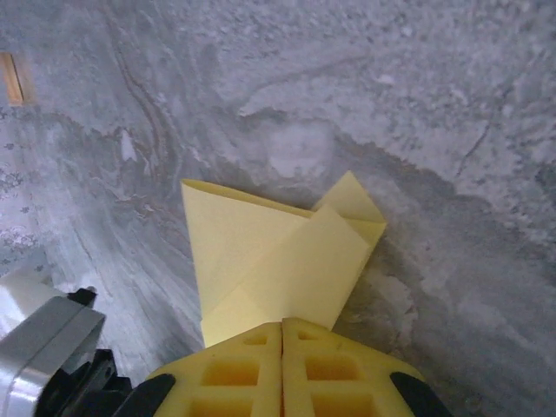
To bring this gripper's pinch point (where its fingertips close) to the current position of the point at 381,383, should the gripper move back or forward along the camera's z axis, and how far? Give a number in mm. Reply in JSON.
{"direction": "back", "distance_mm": 33}

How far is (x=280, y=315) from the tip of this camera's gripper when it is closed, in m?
0.008

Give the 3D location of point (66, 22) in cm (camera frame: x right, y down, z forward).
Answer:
(-14.4, -12.7, 22.8)

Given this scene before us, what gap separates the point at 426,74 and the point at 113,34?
6.65 inches

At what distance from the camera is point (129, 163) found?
0.19 m

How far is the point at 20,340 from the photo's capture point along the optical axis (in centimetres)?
12.0

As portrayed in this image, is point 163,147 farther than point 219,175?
Yes

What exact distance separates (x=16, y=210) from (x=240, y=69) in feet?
2.27

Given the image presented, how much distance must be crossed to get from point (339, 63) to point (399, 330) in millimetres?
64

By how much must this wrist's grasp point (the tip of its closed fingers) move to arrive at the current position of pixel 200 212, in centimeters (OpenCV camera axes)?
(-3.0, -3.4, 3.0)

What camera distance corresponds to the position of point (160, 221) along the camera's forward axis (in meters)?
0.18

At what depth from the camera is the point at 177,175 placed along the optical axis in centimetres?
15.0

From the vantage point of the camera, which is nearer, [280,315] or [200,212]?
[280,315]

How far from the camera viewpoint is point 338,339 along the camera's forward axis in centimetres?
7.8

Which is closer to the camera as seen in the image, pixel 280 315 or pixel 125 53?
pixel 280 315

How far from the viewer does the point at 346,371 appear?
0.236 feet

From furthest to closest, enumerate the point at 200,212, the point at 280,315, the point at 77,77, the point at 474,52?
the point at 77,77 → the point at 200,212 → the point at 280,315 → the point at 474,52

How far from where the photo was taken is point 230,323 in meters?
0.12

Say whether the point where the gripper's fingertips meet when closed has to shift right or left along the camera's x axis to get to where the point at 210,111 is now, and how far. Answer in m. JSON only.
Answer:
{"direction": "left", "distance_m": 0.025}

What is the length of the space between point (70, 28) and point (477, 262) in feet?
0.89

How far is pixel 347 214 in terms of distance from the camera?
84mm

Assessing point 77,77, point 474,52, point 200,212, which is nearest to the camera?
point 474,52

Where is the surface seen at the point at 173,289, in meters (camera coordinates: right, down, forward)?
(-0.057, 0.044, 0.183)

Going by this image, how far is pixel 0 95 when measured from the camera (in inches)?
21.97

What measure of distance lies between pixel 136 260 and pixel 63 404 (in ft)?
0.28

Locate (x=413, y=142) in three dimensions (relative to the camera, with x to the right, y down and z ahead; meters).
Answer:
(0.027, -0.013, 0.068)

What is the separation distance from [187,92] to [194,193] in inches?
1.56
